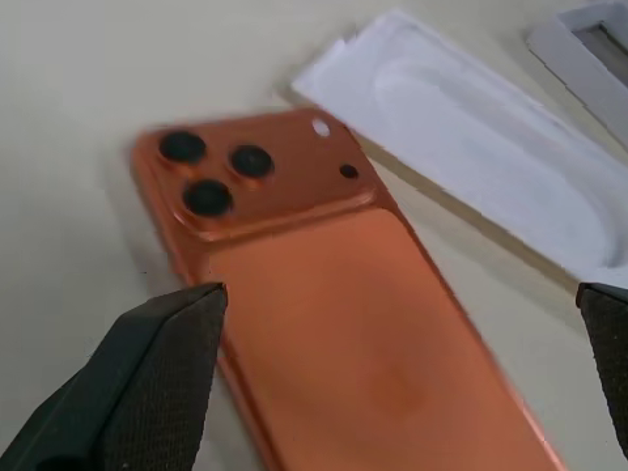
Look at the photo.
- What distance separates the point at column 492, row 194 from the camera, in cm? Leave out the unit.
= 20.6
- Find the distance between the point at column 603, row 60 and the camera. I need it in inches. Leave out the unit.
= 12.2
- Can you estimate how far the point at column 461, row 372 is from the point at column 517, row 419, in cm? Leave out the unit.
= 2.1
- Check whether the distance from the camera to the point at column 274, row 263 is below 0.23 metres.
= Yes.
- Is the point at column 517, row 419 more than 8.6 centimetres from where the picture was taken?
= Yes.
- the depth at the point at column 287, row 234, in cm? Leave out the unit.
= 15.5
